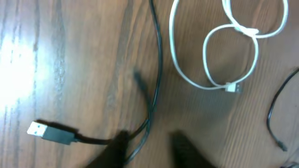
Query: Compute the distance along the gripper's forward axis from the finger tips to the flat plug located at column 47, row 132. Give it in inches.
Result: 1.7 in
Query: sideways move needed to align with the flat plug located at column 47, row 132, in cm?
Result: 10.3 cm to the left
